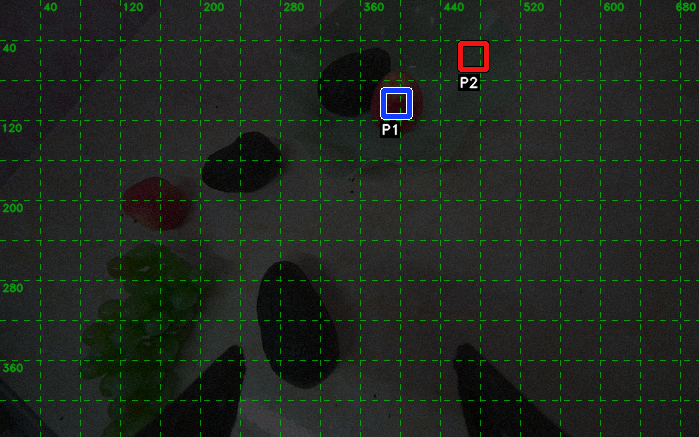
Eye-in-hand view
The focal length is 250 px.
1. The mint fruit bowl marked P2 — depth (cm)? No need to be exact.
24 cm
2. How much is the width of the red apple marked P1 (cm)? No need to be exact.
5 cm
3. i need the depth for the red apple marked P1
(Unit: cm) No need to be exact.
23 cm
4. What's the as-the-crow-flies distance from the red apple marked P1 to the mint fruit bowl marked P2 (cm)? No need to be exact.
9 cm
